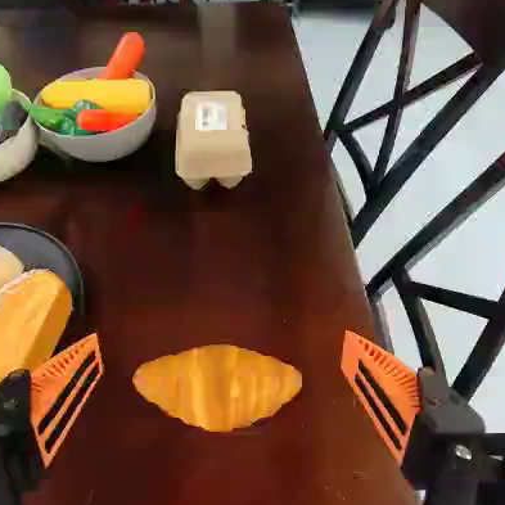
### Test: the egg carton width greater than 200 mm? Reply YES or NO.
NO

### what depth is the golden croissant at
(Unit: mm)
245 mm

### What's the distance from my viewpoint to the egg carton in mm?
376 mm

